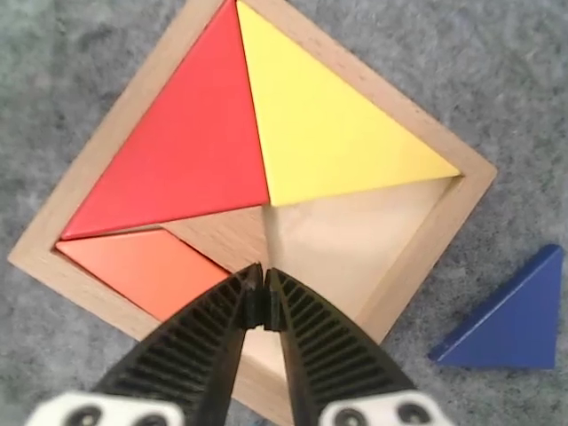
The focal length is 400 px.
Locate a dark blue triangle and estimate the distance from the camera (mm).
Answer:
(506, 323), 155 mm

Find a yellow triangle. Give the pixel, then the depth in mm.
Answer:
[328, 133], 145 mm

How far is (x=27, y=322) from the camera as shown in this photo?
0.148 m

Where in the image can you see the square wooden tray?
[448, 213]

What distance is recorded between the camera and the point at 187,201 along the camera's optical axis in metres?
0.142

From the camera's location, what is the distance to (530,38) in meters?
0.157

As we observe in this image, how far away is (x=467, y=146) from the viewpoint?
14.9 centimetres

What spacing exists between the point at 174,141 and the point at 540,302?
0.149 meters

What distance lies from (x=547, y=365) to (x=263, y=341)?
11.1cm

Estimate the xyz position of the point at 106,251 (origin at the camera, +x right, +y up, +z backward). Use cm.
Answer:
(-6.0, -1.5, -14.1)

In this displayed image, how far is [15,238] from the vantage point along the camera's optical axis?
146 mm

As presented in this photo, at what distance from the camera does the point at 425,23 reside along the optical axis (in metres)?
0.153

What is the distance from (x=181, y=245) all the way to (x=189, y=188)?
0.067 ft

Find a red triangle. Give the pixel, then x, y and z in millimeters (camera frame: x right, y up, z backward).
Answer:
(177,169), at (-36, 14, -141)

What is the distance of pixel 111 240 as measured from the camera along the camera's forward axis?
0.463 feet

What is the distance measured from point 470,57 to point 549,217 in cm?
7.1

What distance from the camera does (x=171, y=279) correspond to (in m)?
0.143

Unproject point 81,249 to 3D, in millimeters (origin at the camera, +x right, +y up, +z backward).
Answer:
(-69, -14, -141)
